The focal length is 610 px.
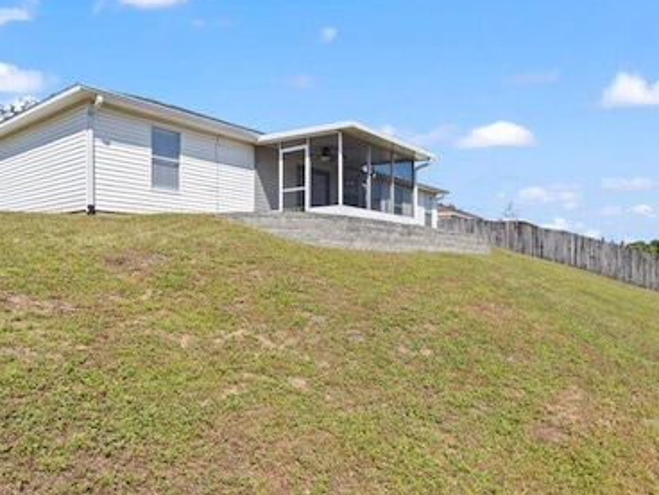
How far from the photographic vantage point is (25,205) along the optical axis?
1448 centimetres

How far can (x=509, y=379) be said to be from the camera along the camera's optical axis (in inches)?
239

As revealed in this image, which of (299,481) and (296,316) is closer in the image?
(299,481)

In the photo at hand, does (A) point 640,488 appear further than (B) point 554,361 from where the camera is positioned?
No

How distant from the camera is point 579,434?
521cm

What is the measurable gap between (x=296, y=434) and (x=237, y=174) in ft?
39.4

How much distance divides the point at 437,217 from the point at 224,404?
945 inches

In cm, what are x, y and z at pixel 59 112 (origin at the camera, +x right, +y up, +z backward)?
(-599, 300, -1320)

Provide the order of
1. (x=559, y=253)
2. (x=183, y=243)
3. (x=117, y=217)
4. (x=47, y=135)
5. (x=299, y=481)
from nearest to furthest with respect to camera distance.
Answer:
(x=299, y=481) → (x=183, y=243) → (x=117, y=217) → (x=47, y=135) → (x=559, y=253)

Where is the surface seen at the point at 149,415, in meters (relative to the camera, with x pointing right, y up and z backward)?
(-1.20, -1.11, -3.97)

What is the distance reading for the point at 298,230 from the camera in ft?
36.7

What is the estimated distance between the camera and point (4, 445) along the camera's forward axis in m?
3.31

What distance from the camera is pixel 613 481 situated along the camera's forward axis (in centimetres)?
456

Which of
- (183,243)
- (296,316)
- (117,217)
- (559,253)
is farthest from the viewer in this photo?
(559,253)

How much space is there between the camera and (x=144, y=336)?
5.27m

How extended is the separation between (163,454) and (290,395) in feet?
4.42

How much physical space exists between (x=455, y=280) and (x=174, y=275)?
192 inches

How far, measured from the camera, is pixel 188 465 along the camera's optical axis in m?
3.56

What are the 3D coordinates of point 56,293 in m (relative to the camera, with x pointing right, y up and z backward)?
(-2.70, -0.45, -5.83)

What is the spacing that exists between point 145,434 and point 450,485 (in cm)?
200

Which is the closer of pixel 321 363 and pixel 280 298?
pixel 321 363

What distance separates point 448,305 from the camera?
328 inches

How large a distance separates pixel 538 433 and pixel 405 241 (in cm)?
828
